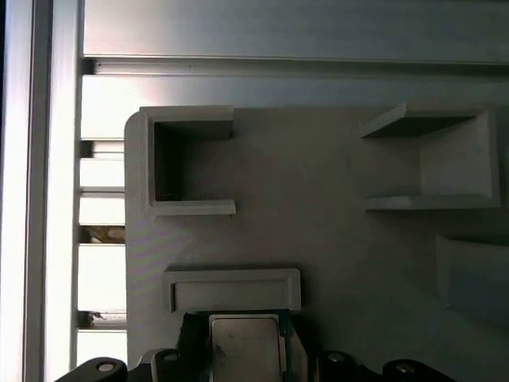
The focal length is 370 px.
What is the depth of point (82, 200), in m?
0.174
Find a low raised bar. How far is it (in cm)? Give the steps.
Location: (231, 289)
Edge pixels: (162, 291), (300, 291)
Apparent size = 300 - 162 = 138 px
Physical size ≈ 5.9 cm
Distance = focal length * physical size / apparent size = 370 * 5.9 / 138 = 15.8 cm
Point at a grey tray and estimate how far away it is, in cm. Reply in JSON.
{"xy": [339, 270], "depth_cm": 16.7}
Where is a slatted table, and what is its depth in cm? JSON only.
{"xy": [293, 36], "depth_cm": 17.7}
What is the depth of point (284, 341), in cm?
15.3
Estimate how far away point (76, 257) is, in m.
0.174
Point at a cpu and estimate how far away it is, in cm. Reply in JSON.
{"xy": [243, 357], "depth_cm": 15.2}
